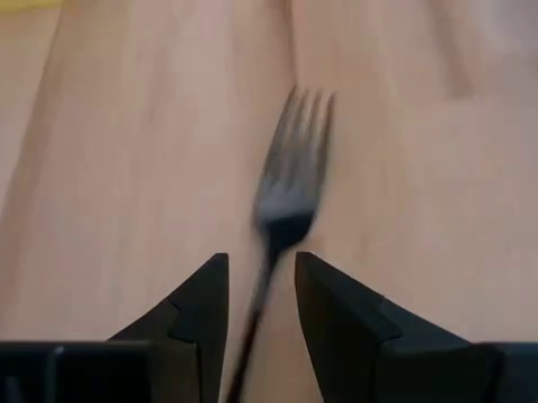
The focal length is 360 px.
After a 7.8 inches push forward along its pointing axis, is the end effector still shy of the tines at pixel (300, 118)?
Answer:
no
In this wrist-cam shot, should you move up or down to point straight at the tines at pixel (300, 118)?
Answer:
In the picture, up.
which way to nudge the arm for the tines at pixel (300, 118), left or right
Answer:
right
